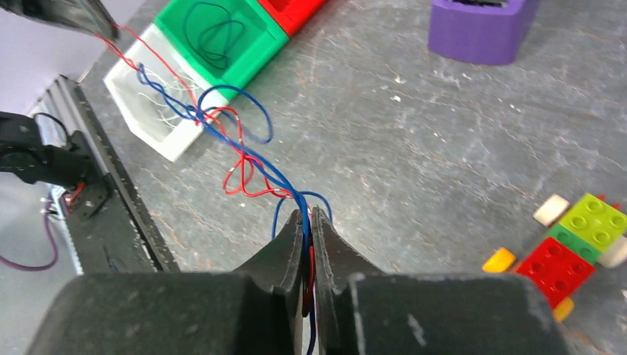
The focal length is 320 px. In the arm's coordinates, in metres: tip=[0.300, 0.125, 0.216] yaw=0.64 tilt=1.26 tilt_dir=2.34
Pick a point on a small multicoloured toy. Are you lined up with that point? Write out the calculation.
Small multicoloured toy: pixel (584, 240)
Where the gripper would land if lowered vertically: (385, 257)
Offset right in the image ≈ 0.154 m
Offset up in the image ≈ 0.000 m
Image right, in the arm's axes = (cos(yaw), sin(yaw)) = (cos(0.64), sin(0.64)) = (0.802, 0.597)
Image up, in the arm's axes = (-sin(yaw), cos(yaw)) = (-0.597, 0.802)
Move = offset right × image right + offset up × image up = 0.154 × (0.802, 0.597) + 0.000 × (-0.597, 0.802) = (0.124, 0.092) m
Target = tip + move = (0.300, 0.125) + (0.124, 0.092) = (0.424, 0.217) m
Length of the move = √(0.124² + 0.092²) = 0.154 m
Lined up (within 0.02 m)? 0.154 ≥ 0.02, so no
